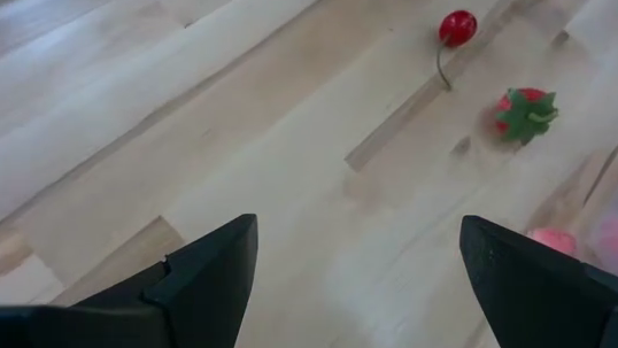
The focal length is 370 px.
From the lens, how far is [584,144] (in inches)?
9.95

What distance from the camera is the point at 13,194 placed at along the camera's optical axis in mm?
195

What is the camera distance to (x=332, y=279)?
20.1cm

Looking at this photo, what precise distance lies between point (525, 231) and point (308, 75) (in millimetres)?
169

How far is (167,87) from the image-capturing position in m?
0.225

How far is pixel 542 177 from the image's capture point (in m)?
0.239

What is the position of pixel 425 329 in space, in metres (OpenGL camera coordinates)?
(0.063, -0.083, -0.198)

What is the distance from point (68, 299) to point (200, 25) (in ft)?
0.568

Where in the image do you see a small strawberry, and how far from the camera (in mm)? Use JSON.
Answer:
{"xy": [525, 114], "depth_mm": 224}

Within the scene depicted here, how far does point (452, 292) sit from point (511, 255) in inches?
5.49

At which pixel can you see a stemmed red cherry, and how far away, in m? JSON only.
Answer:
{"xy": [456, 26], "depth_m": 0.249}

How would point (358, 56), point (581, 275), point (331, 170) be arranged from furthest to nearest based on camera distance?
point (358, 56), point (331, 170), point (581, 275)

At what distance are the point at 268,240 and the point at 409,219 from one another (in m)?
0.083

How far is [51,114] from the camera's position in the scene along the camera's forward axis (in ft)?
0.693

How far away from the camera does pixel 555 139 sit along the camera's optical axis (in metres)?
0.251

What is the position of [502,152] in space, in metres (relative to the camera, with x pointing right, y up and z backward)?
(0.129, 0.015, -0.241)

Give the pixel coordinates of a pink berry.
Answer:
[553, 240]

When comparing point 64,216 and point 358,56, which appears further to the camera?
point 358,56

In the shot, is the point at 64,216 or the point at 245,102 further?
the point at 245,102

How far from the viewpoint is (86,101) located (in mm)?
216
